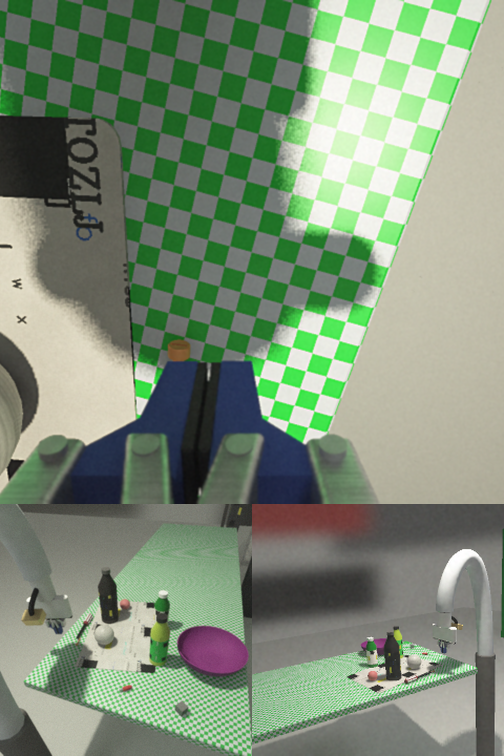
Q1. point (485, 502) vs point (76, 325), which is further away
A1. Point (485, 502).

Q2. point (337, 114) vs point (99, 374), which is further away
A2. Point (99, 374).

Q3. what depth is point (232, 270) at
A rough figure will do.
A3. About 191 mm.

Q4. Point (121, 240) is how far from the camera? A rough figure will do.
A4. About 190 mm.

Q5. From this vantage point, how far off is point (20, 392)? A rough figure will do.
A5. About 216 mm.

